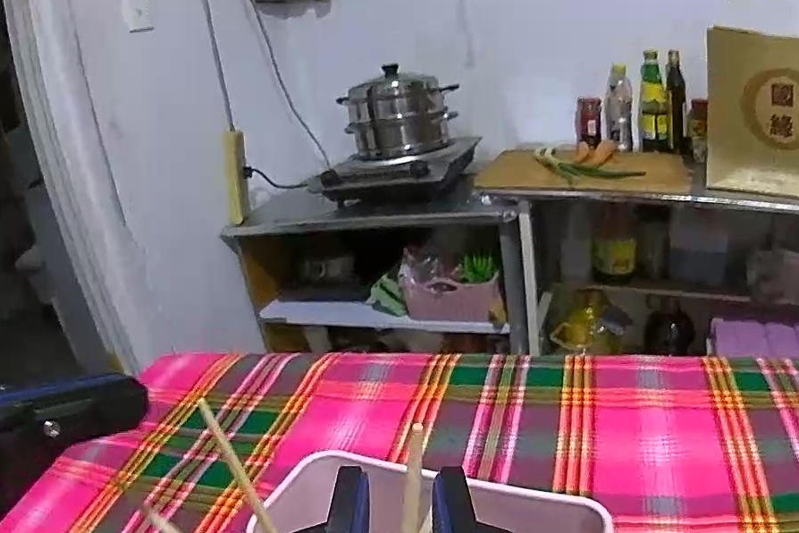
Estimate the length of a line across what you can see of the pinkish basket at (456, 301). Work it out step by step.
Actual size ≈ 22.1 cm
Edge pixels: (405, 301), (501, 299)
Apparent size = sqrt((501 - 405)^2 + (301 - 299)^2) = 96 px
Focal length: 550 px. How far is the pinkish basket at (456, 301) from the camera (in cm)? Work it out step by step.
Depth = focal length * actual size / apparent size = 550 * 22.1 / 96 = 126.6 cm
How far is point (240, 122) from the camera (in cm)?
131.9
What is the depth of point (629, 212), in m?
1.266
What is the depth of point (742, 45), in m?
0.723
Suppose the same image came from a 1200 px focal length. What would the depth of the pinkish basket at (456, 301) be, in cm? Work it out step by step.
Depth = focal length * actual size / apparent size = 1200 * 22.1 / 96 = 276.2 cm
